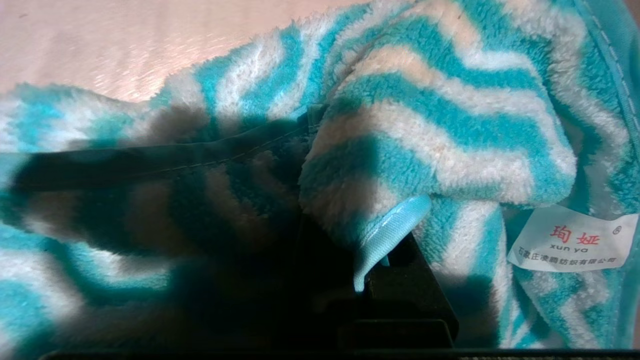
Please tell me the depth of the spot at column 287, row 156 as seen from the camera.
Roughly 11.9 cm from the viewpoint.
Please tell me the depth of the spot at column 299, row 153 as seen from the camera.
Roughly 11.9 cm from the viewpoint.
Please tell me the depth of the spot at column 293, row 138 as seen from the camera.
Roughly 12.0 cm from the viewpoint.
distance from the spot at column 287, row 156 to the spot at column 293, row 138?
That's roughly 0.7 cm.
